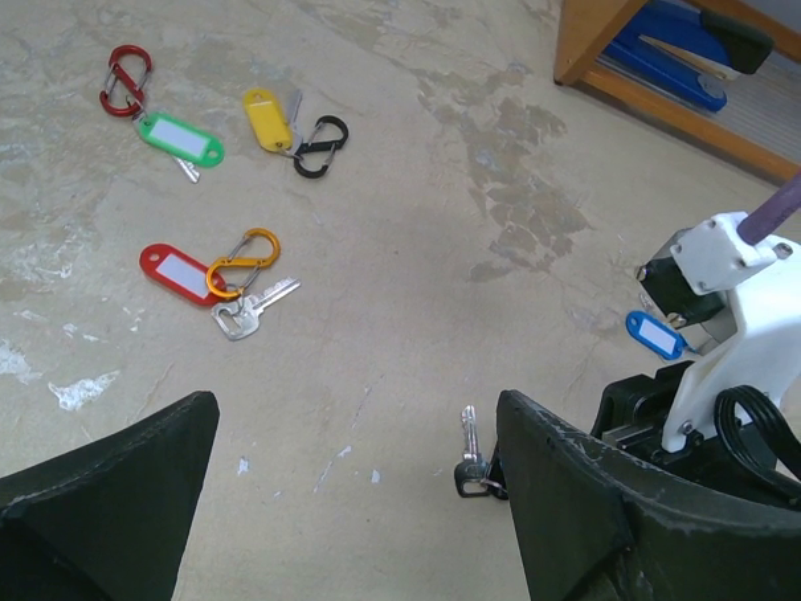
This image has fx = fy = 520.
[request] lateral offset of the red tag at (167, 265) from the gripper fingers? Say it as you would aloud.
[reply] left eleven centimetres
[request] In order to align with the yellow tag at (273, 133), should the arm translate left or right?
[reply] left
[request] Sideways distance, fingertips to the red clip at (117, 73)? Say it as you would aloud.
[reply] left fifteen centimetres
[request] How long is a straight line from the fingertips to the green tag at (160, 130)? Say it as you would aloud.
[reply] twenty-four centimetres
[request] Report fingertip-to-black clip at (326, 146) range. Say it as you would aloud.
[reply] twenty-three centimetres
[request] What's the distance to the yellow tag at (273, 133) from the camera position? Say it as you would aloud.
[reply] thirty-two centimetres
